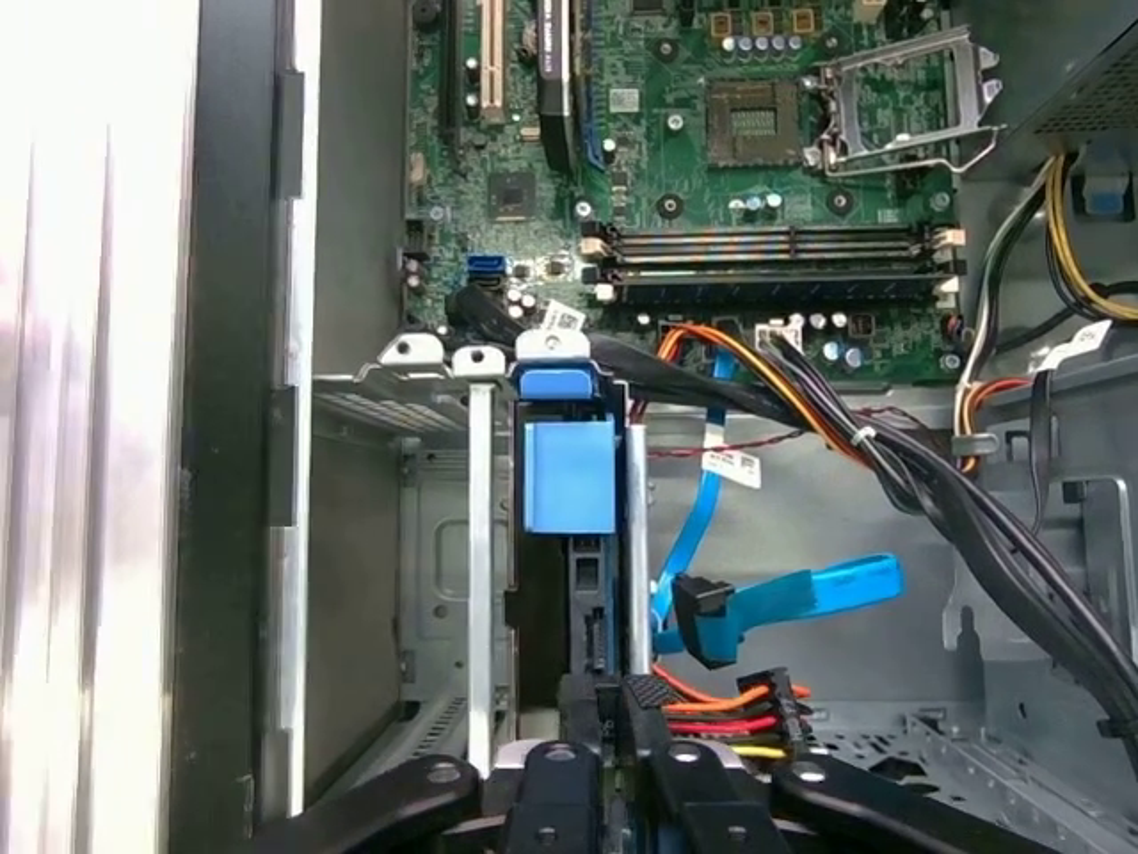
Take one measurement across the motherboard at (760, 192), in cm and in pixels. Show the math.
True span ≈ 24.3 cm
Opposite edges: (408, 192), (953, 192)
Apparent span = 953 - 408 = 545 px
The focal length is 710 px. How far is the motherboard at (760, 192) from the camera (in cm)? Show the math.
Distance from the camera = focal length * true span / apparent span = 710 * 24.3 / 545 = 31.7 cm
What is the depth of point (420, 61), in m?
0.328
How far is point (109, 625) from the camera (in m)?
0.332
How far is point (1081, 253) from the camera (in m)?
0.313
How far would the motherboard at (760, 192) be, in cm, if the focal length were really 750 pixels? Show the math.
Distance from the camera = focal length * true span / apparent span = 750 * 24.3 / 545 = 33.4 cm
